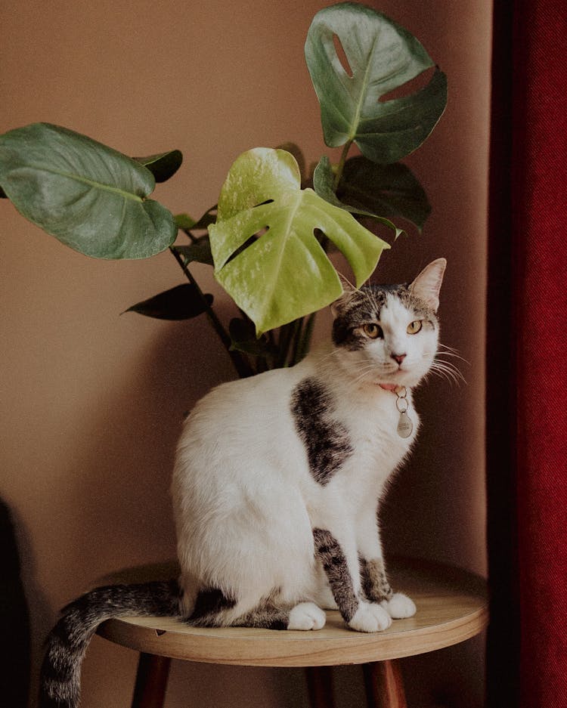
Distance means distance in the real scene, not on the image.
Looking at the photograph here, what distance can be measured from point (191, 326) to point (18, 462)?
429mm

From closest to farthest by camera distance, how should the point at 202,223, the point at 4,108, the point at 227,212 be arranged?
the point at 227,212
the point at 202,223
the point at 4,108

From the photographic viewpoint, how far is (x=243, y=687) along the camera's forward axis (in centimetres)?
131

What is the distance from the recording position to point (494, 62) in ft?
3.39

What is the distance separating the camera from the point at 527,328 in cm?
88

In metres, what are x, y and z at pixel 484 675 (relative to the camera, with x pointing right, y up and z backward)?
(0.37, -0.59, -1.20)

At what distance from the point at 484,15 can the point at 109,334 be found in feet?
3.13

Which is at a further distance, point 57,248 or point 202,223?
point 57,248

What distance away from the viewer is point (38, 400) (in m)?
1.27

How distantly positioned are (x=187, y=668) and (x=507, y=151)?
3.72 ft

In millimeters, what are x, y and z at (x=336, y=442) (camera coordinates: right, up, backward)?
(71, -117, -858)

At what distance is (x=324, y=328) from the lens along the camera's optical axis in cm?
132

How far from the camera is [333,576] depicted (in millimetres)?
827

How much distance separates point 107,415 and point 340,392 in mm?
587

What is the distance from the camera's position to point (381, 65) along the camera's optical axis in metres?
0.94

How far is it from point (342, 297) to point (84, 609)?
0.55 m

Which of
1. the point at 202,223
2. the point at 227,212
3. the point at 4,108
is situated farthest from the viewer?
the point at 4,108

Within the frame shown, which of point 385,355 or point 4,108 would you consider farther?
point 4,108

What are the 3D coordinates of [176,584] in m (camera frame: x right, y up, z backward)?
(-0.16, -0.34, -0.95)

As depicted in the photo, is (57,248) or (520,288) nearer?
(520,288)

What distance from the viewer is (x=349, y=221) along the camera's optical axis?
0.74 m

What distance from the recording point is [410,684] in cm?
130

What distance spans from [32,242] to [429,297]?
79 centimetres
